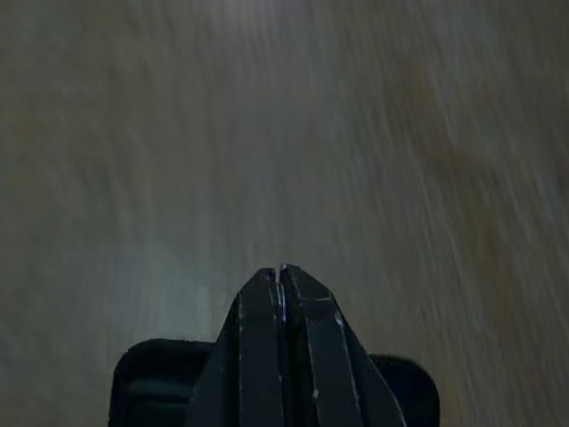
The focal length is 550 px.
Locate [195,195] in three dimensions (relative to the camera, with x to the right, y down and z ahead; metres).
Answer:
(-0.028, -0.005, 0.168)

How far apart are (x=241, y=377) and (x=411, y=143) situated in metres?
0.126

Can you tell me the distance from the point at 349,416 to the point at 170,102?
13.9 centimetres

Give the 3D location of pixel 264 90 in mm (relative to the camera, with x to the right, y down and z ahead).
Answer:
(-7, -42, 188)

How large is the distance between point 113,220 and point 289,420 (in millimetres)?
110

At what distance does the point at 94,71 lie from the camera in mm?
188

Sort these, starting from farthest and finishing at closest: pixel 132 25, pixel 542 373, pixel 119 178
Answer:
pixel 132 25 → pixel 119 178 → pixel 542 373

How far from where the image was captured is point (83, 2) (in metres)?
0.205

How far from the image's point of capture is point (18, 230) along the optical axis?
0.520 feet

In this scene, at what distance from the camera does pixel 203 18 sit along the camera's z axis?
0.203 meters

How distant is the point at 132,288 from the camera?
5.99 inches

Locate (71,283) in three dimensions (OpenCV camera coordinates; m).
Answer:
(-0.061, 0.020, 0.152)

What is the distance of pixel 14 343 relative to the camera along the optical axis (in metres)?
0.143

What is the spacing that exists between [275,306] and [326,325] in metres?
0.010

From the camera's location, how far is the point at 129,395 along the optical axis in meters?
0.095

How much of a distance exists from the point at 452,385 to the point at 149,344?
3.25 inches

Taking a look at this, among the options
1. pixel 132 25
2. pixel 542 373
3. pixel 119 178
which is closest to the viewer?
pixel 542 373

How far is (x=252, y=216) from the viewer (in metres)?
0.166

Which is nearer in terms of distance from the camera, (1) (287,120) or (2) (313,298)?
(2) (313,298)

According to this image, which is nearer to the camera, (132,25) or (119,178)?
(119,178)

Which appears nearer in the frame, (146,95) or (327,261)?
(327,261)

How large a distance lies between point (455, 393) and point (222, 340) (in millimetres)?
87

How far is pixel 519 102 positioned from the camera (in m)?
0.191
